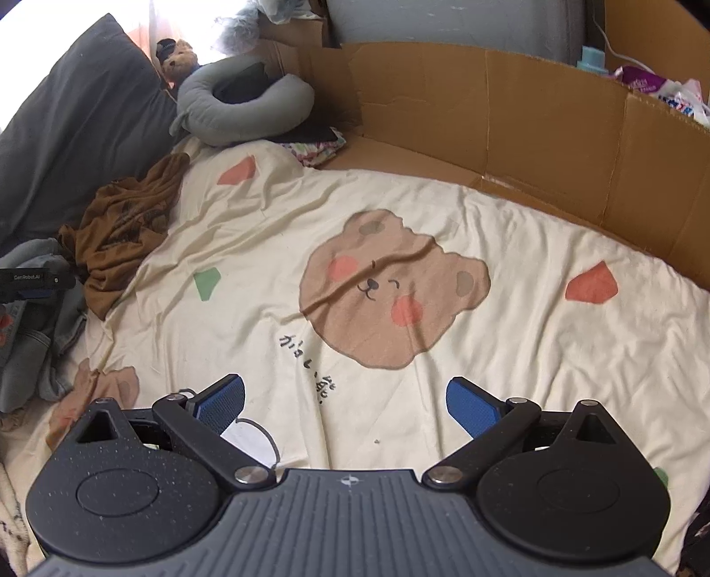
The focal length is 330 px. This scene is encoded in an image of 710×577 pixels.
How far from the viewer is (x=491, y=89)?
375 millimetres

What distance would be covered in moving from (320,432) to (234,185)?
0.421 m

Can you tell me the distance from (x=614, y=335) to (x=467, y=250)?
0.196 m

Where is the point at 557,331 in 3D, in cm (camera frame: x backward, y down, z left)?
(-28.0, 3.3, -20.1)

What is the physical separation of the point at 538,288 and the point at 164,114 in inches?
29.55

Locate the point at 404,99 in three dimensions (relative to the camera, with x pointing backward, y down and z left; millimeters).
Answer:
(-510, -354, -92)

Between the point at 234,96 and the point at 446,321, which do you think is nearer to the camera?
the point at 446,321

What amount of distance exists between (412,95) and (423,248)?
12.49 inches

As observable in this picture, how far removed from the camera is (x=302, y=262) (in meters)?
0.404

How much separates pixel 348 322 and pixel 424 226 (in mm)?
161

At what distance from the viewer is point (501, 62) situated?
0.331 m

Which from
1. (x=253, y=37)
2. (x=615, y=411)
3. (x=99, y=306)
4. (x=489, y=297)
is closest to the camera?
(x=615, y=411)

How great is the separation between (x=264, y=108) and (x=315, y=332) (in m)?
0.446

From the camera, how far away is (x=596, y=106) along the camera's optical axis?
264 mm

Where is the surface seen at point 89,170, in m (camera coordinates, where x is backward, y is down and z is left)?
(-0.472, -0.259, 0.536)

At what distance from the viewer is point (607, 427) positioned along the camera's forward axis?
0.065m

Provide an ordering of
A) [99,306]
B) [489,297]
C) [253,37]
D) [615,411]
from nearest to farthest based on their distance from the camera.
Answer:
[615,411] < [489,297] < [99,306] < [253,37]

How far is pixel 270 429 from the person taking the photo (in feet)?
0.919

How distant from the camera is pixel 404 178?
1.560ft

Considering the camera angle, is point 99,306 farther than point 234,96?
No

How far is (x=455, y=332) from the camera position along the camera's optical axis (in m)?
0.306

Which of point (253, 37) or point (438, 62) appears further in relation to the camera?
point (253, 37)

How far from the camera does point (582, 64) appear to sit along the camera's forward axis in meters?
0.297
